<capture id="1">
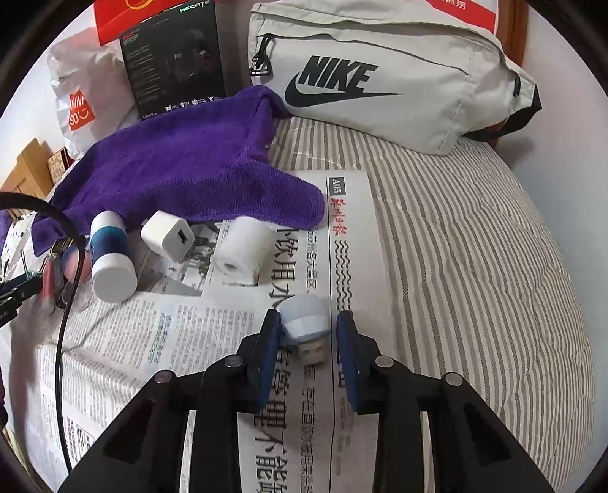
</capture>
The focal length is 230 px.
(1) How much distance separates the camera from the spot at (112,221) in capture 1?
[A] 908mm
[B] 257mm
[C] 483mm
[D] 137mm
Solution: [D]
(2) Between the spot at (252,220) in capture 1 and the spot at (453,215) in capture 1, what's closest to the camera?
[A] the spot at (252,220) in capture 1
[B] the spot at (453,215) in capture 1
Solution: [A]
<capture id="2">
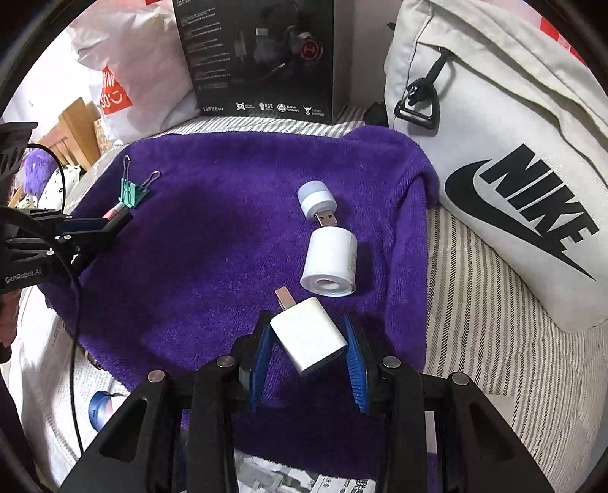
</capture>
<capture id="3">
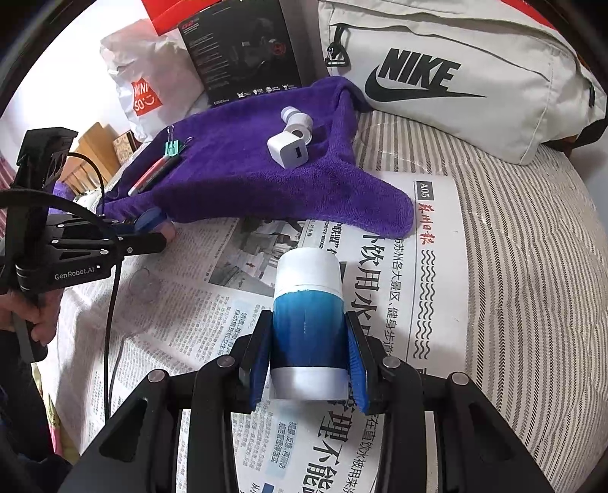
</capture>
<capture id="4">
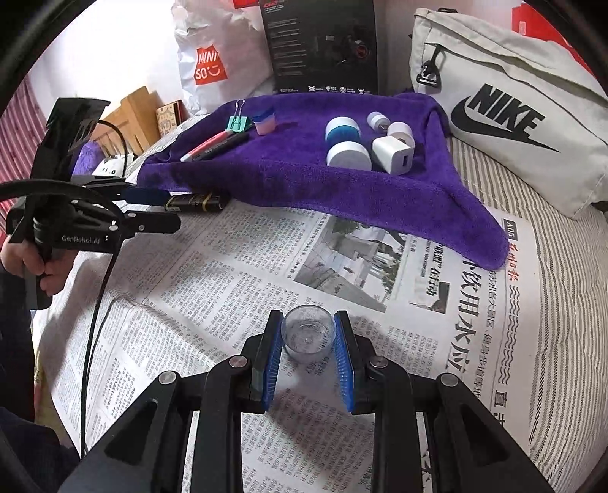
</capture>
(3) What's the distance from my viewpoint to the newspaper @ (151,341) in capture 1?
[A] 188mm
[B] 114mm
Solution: [B]
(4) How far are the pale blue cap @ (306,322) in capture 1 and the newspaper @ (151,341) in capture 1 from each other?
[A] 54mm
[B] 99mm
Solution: [B]
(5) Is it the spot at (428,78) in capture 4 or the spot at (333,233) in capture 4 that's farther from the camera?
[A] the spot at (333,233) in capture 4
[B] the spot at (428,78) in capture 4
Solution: [B]
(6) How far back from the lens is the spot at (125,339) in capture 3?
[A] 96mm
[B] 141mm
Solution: [B]
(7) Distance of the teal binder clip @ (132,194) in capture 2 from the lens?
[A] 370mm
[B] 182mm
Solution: [B]
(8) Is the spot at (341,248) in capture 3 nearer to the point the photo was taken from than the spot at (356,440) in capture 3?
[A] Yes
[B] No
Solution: [B]
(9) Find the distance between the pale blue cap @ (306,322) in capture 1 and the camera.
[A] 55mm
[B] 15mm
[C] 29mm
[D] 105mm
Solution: [D]
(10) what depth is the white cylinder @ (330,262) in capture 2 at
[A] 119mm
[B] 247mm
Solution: [A]
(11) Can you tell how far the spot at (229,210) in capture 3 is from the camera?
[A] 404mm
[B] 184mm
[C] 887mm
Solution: [B]
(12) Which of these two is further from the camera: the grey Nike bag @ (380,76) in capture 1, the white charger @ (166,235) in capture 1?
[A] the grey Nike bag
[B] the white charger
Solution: [A]
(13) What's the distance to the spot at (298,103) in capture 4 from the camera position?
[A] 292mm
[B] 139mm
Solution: [A]
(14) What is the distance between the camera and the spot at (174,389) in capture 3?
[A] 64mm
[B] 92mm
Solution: [A]
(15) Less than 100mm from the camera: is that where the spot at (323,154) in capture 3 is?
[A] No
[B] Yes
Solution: [A]
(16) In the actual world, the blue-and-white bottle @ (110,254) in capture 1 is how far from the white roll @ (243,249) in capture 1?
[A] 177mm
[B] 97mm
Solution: [B]
